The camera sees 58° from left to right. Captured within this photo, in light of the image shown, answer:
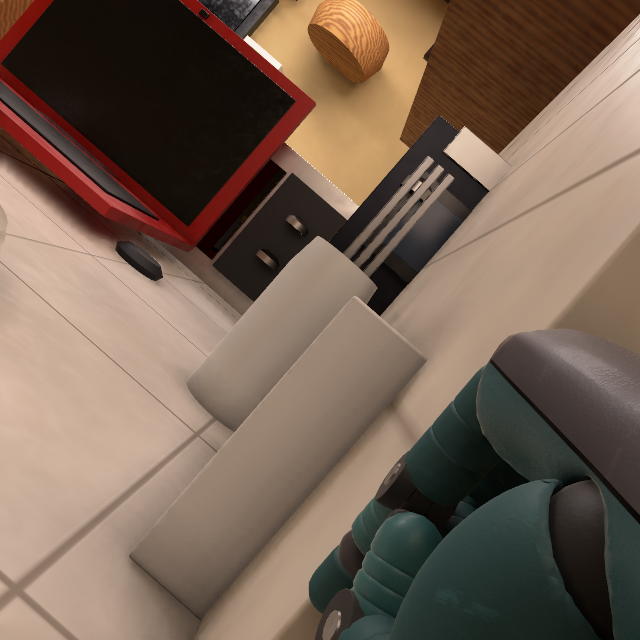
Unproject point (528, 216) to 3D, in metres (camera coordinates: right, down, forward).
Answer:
(0.130, -0.065, 0.360)

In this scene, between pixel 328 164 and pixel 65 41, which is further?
pixel 328 164

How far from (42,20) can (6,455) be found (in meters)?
1.536

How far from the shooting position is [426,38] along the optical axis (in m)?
3.546

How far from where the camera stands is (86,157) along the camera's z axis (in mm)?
1282

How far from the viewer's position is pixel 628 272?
0.564ft

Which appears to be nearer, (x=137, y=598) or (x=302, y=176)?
(x=137, y=598)

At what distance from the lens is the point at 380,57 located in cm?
326.2

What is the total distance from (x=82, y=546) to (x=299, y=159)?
4.547 feet

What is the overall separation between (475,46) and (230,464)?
1.695 m

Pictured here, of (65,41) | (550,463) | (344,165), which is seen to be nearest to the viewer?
(550,463)

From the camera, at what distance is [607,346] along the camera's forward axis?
4.16 inches

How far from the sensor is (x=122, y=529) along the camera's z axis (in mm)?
316

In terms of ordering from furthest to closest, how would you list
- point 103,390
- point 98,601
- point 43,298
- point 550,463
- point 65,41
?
point 65,41 → point 43,298 → point 103,390 → point 98,601 → point 550,463

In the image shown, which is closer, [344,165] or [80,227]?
[80,227]

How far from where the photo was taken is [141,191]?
1.465 metres

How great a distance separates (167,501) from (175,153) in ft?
4.058

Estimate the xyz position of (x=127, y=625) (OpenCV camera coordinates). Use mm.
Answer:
(-86, 136, 257)

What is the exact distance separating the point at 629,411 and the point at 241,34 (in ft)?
12.596

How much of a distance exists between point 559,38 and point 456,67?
500mm

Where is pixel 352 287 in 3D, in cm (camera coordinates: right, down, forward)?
(3.5, -3.5, 61.2)

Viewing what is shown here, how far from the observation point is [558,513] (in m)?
0.077

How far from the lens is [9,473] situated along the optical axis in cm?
28.6
